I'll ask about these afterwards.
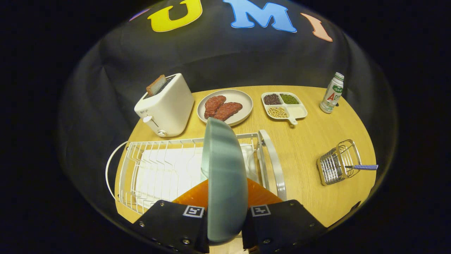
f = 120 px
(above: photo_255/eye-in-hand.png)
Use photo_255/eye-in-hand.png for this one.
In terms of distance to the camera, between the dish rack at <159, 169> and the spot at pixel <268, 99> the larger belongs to the spot at pixel <268, 99>.
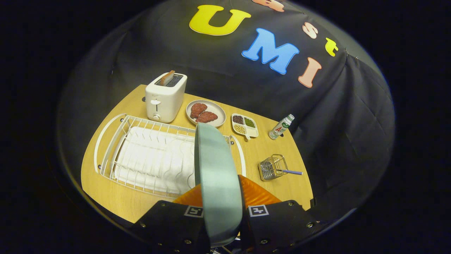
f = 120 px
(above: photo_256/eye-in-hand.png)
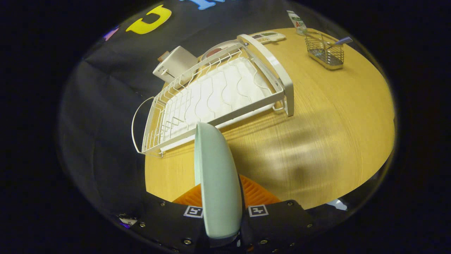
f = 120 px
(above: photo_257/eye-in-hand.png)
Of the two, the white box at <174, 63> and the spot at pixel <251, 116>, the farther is the white box at <174, 63>.
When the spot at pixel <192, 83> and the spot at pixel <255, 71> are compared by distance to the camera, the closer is the spot at pixel <255, 71>.
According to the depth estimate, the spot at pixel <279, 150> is 17.7 cm from the camera.
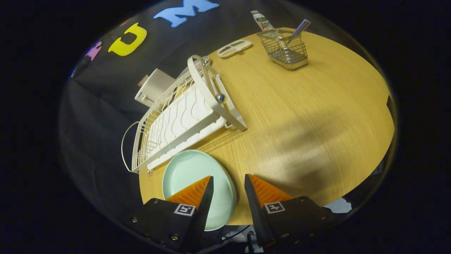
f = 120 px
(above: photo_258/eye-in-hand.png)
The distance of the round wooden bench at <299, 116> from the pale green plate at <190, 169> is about 23.7 cm.
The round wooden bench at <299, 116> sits 15.5 cm from the camera.
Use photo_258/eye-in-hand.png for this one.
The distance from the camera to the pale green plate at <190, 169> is 22.5 cm.
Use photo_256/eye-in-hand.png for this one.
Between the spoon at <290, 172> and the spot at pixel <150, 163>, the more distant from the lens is the spoon at <290, 172>.
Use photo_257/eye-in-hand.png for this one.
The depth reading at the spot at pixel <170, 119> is 37.1 cm.
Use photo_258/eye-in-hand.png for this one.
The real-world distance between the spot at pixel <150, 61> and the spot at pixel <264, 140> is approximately 84.3 cm.
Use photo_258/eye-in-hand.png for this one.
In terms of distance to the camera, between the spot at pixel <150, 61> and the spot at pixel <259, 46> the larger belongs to the spot at pixel <150, 61>.
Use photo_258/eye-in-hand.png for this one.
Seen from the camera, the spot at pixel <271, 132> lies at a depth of 17.4 cm.
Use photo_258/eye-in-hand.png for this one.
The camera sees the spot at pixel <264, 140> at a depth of 17.6 cm.
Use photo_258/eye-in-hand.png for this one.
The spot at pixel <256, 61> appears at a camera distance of 27.5 cm.
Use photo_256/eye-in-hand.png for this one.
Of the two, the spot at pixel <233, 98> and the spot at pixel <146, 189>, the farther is the spot at pixel <233, 98>.
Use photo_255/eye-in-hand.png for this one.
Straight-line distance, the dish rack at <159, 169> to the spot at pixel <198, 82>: 51.4 cm.
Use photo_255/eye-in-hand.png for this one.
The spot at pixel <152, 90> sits 28.8 cm from the camera.
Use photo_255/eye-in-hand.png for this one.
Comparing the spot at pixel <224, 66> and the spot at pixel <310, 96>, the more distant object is the spot at pixel <224, 66>.
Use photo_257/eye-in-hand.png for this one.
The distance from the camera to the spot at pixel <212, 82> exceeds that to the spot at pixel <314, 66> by 14.6 cm.
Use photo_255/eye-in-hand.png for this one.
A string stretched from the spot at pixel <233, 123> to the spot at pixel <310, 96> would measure 40.5 cm.
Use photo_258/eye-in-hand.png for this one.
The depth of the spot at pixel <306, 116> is 14.8 cm.
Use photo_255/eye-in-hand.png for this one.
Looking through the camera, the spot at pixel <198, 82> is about 55.5 cm away.
